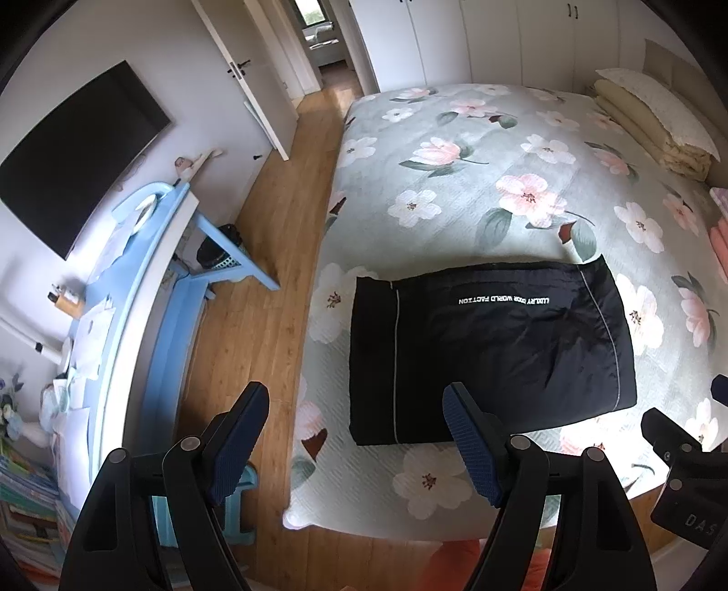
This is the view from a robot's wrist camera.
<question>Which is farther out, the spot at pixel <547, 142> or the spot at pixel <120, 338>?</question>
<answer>the spot at pixel <547, 142></answer>
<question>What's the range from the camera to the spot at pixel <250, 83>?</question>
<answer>155.8 centimeters</answer>
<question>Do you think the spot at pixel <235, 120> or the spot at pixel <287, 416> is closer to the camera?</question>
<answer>the spot at pixel <287, 416></answer>
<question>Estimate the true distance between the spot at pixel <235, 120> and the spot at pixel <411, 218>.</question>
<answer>207.8 centimeters</answer>
